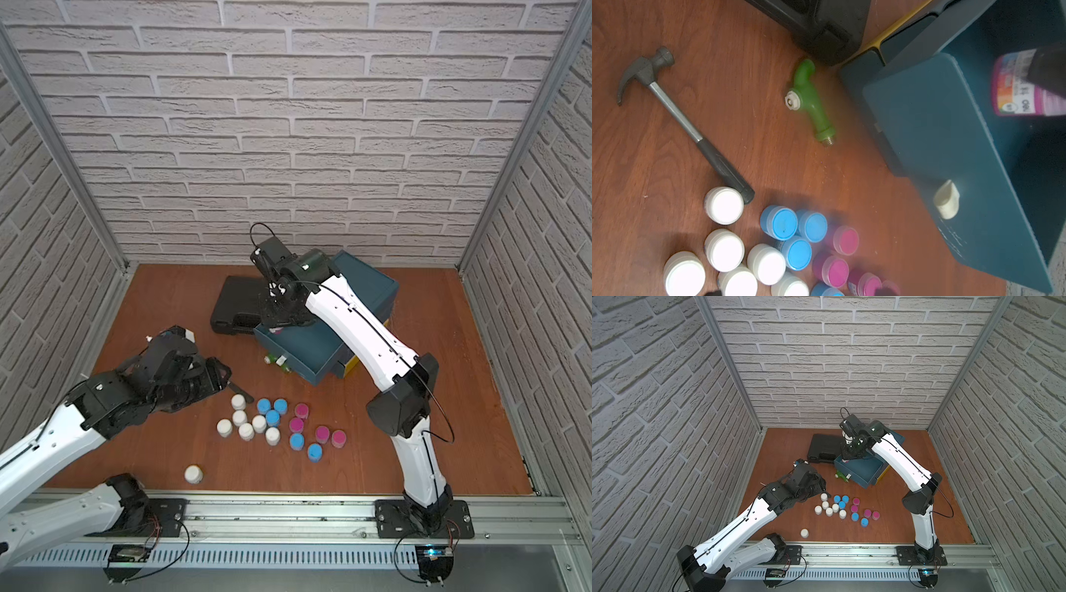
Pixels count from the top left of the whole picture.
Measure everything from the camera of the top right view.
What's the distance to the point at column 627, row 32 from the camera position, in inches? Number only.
8.9
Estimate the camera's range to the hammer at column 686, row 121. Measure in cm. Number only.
24.1
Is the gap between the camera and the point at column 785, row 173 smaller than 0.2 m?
No
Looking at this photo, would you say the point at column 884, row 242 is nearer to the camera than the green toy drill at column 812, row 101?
No
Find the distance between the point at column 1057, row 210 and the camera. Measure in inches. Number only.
9.4
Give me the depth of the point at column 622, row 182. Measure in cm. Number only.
21.3
